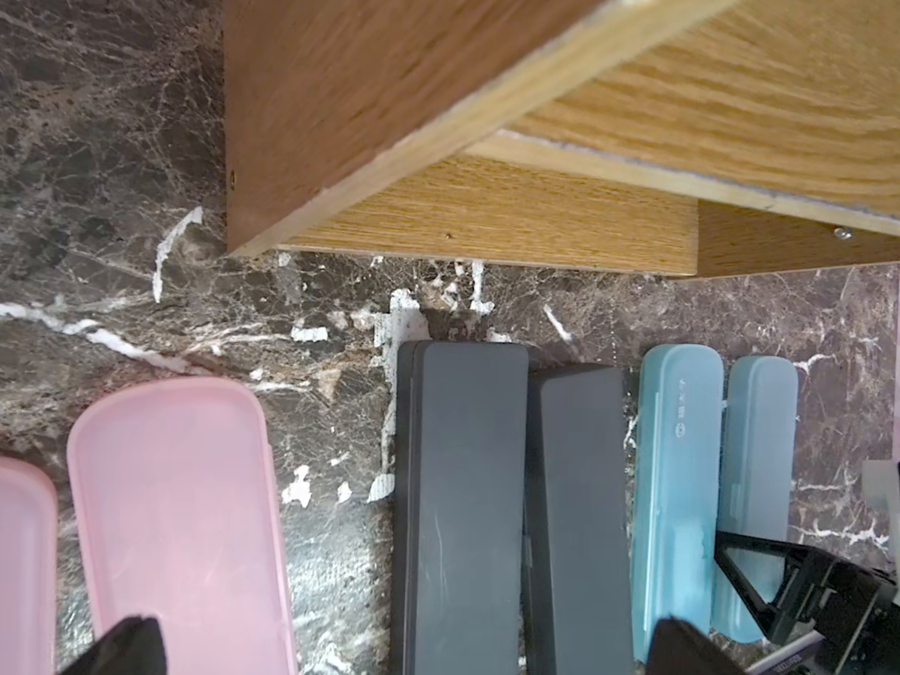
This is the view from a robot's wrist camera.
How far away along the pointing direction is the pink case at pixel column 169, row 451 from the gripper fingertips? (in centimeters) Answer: 10.2 cm
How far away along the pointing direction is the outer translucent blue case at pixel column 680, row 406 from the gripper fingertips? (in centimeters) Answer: 24.7 cm
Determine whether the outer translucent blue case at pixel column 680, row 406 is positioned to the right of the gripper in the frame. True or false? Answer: true
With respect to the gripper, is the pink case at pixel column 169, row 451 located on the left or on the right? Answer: left
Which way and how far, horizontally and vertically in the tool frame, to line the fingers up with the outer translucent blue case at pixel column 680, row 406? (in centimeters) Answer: 19.5 cm to the right, then 10.9 cm down
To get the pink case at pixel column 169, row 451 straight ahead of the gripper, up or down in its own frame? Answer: down
